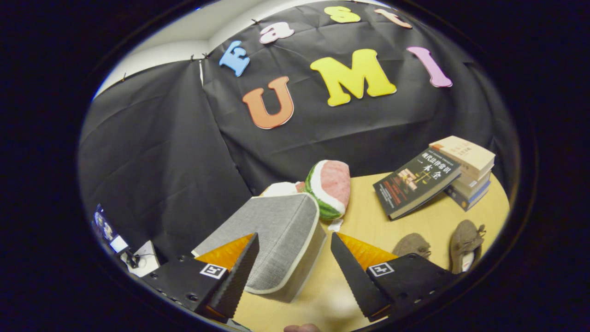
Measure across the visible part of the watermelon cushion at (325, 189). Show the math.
Physical span ≈ 14.5 cm
Edge pixels: (304, 189), (349, 191)
Apparent span = √((349 - 304)² + (191 - 189)²) = 45 px
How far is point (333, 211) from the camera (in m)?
0.392
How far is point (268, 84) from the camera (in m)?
0.727
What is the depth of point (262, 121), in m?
0.836
